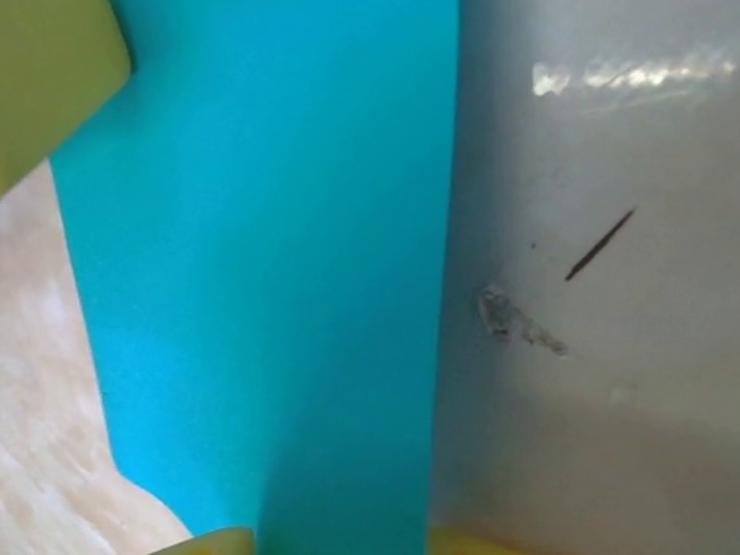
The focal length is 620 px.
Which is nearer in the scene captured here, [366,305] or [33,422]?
[366,305]

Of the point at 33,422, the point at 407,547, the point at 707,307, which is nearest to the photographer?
the point at 707,307

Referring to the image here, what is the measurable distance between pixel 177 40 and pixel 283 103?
2.1 centimetres

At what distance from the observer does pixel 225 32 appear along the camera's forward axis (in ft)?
0.278

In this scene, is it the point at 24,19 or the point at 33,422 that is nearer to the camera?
the point at 24,19

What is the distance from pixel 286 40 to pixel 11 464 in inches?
6.65

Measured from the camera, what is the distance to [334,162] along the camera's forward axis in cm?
8.1

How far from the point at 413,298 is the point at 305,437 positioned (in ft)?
0.099

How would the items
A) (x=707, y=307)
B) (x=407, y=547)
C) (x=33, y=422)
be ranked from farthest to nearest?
(x=33, y=422), (x=407, y=547), (x=707, y=307)

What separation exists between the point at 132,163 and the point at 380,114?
0.051 metres

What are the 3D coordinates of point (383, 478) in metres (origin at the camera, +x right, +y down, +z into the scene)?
(0.002, 0.028, 0.086)

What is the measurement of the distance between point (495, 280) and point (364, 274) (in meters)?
0.017

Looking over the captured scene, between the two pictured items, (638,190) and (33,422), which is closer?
(638,190)

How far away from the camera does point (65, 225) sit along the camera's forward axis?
0.406 feet

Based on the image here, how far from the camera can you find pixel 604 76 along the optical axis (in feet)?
0.210

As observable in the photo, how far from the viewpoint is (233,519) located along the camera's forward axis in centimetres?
11.1

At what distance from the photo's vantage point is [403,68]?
7.3cm

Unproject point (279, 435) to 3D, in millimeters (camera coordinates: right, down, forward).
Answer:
(-15, 25, 98)

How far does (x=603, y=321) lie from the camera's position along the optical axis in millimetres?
70

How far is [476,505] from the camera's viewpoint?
8.6 centimetres

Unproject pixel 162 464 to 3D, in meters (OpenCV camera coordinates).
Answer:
(-0.044, 0.039, 0.125)

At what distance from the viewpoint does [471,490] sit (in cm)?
8.6

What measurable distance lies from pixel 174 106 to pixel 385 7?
0.128 ft
